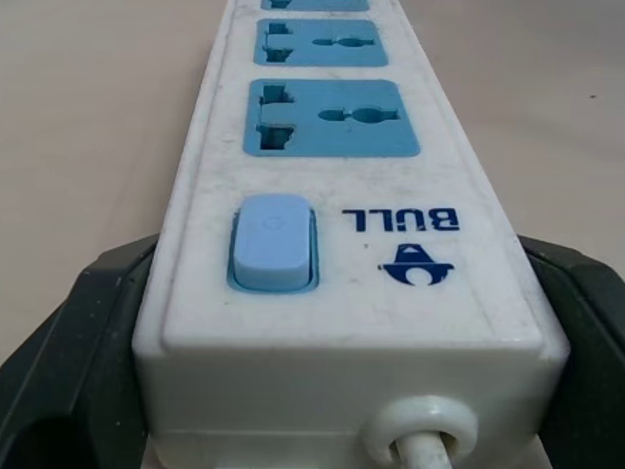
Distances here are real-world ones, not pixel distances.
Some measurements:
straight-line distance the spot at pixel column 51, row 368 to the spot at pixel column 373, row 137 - 7.0 centimeters
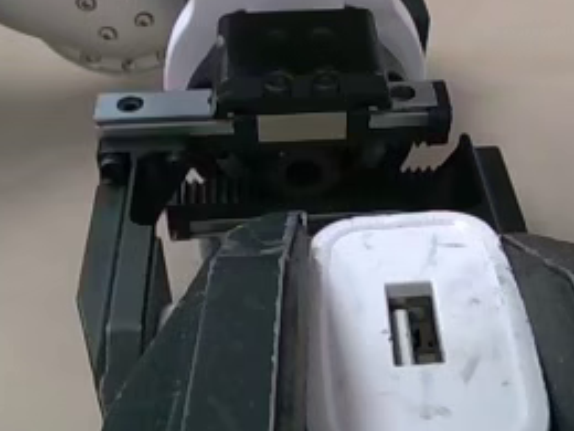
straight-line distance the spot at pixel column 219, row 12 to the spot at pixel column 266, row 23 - 1.1 centimeters
